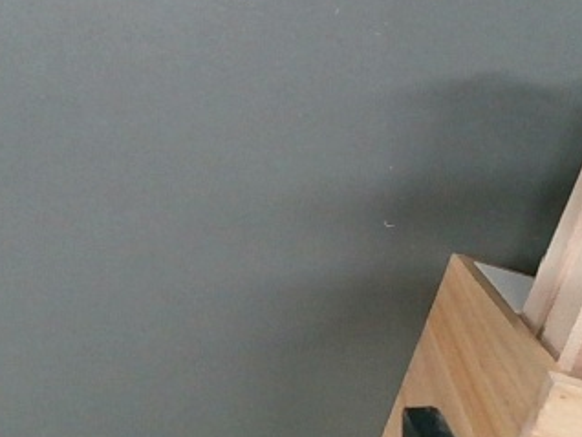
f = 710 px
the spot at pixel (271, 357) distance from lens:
0.591 m
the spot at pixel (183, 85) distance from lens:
0.528 m
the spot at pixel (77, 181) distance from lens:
0.547 m
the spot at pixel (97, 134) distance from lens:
0.537 m
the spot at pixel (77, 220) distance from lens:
0.556 m
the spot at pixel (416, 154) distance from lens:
0.546 m
